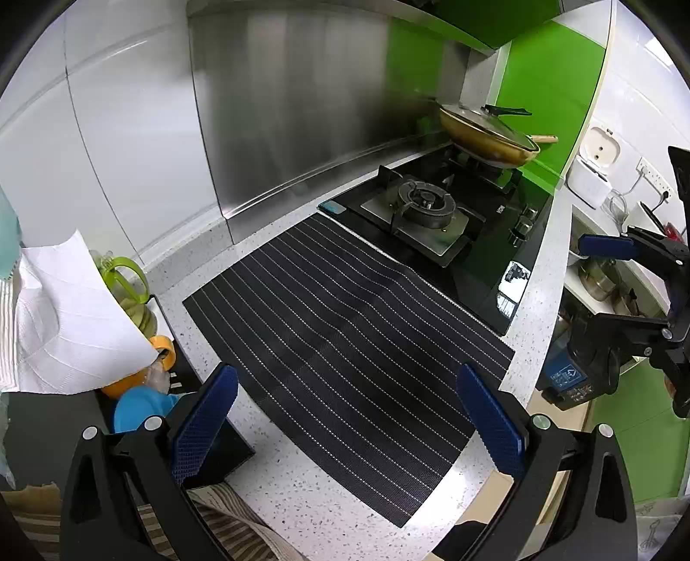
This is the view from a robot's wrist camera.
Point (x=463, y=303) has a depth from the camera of 39cm.
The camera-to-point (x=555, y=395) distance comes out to 95cm.
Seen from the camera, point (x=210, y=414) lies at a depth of 8cm.
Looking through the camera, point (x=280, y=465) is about 24cm away.
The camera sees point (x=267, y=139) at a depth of 38cm.
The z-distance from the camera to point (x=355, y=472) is 24cm.
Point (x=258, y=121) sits 34cm from the camera.
